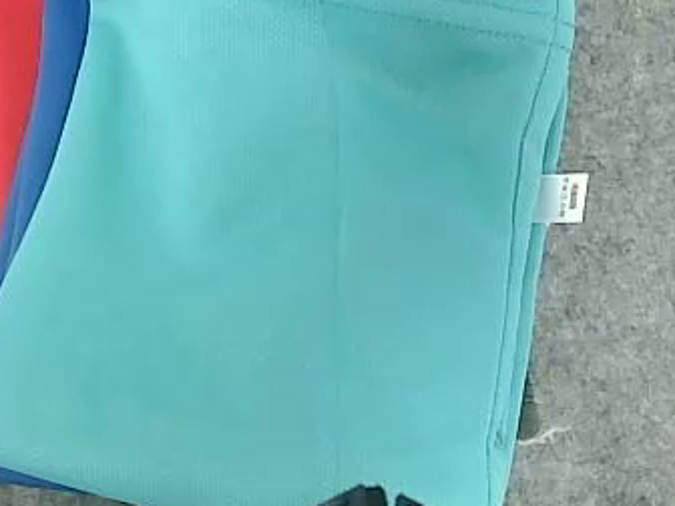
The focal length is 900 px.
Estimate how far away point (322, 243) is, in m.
0.239
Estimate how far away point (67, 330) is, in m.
0.234
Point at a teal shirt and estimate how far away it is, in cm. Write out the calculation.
Pixel: (288, 205)
Endpoints: (22, 155), (540, 257)
Apparent span = sqrt((540 - 22)^2 + (257 - 155)^2) = 528 px
Real span: about 14.7 cm
Distance = focal length * real span / apparent span = 900 * 14.7 / 528 = 25.1 cm
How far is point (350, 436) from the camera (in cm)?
23.1
